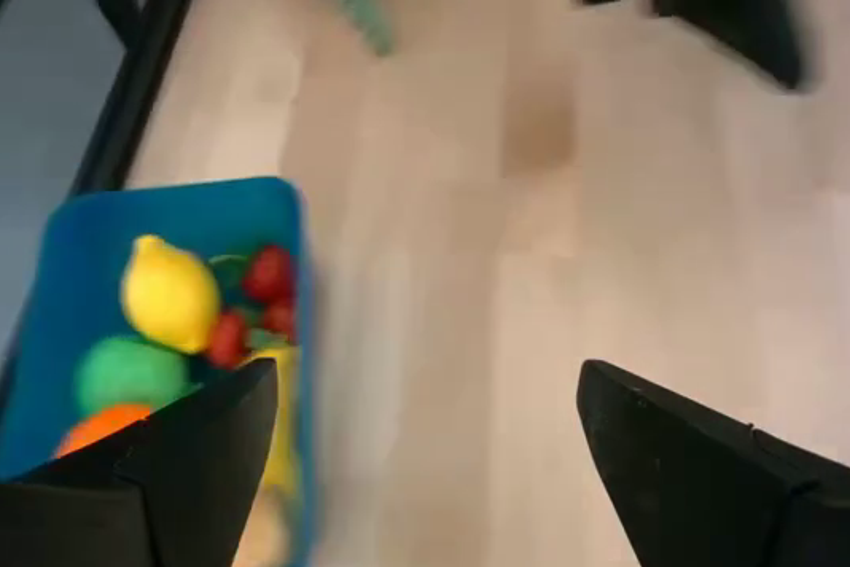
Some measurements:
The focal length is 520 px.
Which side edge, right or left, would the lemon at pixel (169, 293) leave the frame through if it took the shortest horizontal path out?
Left.
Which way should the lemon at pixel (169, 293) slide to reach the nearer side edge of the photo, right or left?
Left.
